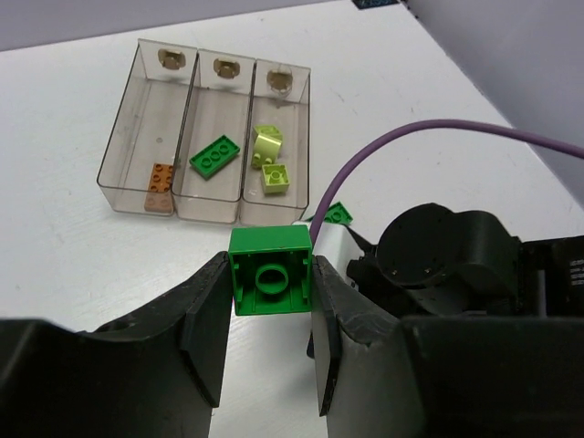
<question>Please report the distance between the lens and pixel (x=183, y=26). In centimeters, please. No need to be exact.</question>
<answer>The camera is 59 centimeters from pixel (x=183, y=26).</answer>
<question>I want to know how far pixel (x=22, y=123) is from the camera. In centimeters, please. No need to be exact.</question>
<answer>It's 46 centimeters away.</answer>
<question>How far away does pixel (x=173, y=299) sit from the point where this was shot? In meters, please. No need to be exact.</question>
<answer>Somewhere near 0.09 meters.</answer>
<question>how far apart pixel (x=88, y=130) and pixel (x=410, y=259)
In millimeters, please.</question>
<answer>Roughly 451 millimeters in a straight line.</answer>
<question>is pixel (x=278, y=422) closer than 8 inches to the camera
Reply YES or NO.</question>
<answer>NO.</answer>
